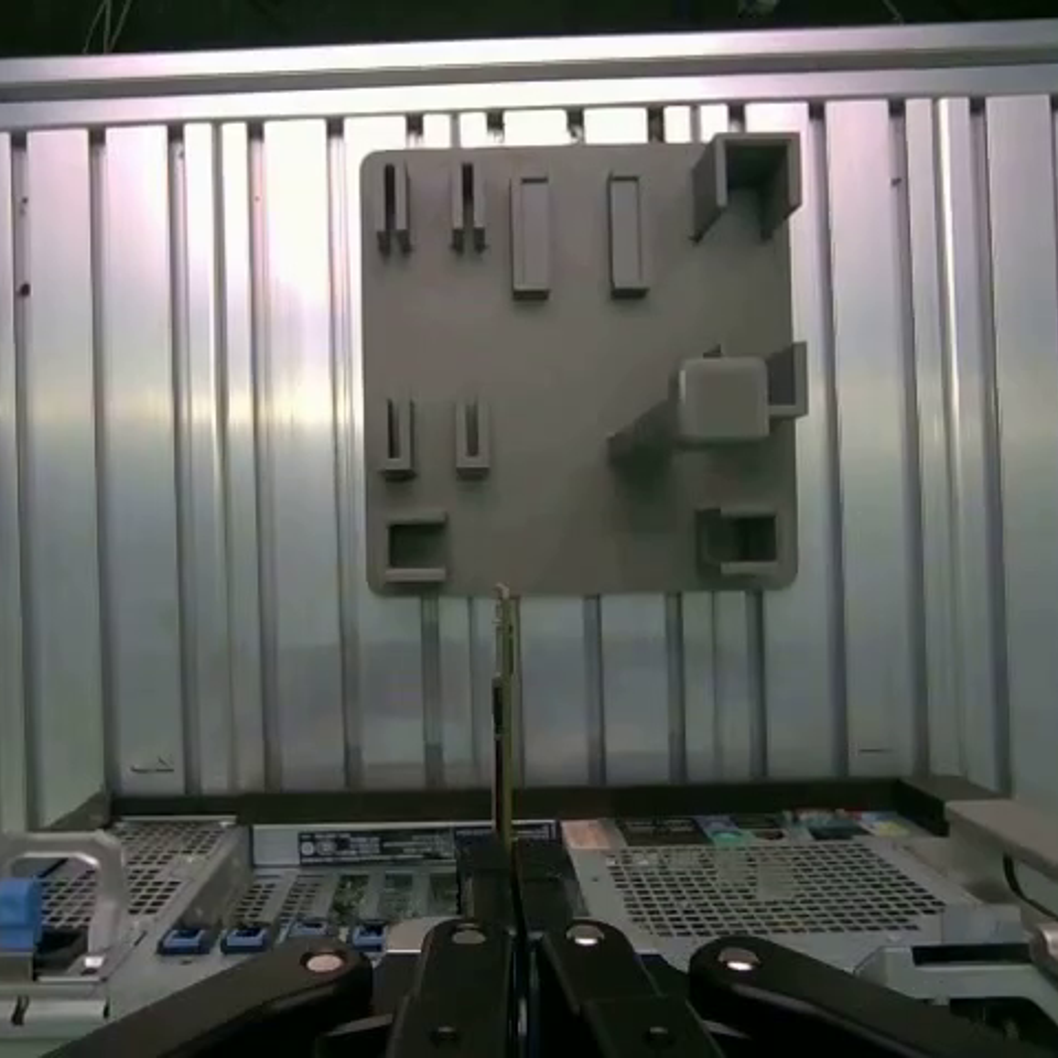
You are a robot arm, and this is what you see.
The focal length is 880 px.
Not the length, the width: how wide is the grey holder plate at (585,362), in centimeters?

Close to 20.1 cm.

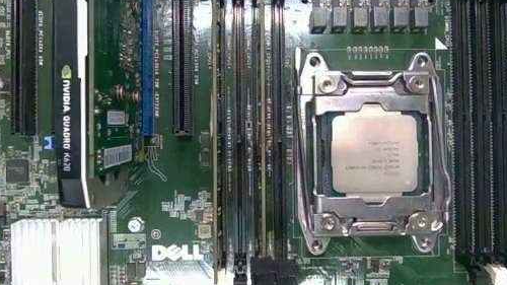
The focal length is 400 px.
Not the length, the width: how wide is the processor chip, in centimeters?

Close to 4.3 cm.

